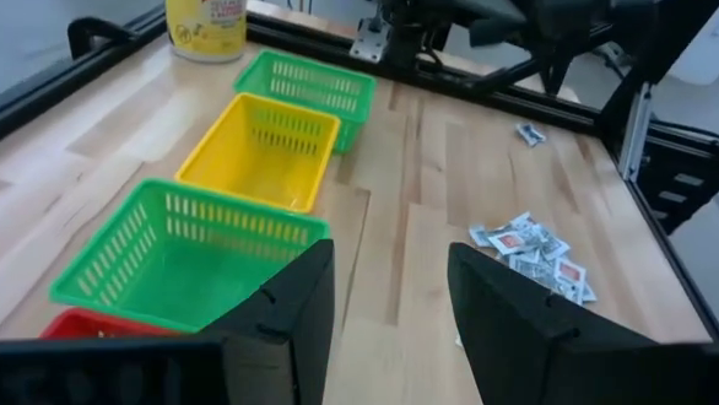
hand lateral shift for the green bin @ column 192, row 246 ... Left by 15.4 centimetres.
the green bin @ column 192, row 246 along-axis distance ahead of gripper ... 20.3 centimetres.
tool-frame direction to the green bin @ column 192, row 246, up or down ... Down.
